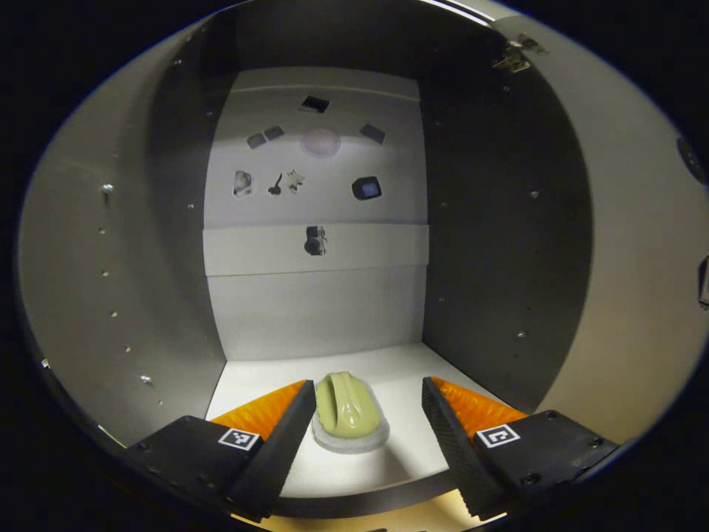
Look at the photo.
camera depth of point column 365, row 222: 359 mm
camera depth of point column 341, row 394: 210 mm
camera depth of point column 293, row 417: 97 mm
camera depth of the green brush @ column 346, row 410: 189 mm
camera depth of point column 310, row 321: 359 mm
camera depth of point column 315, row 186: 335 mm
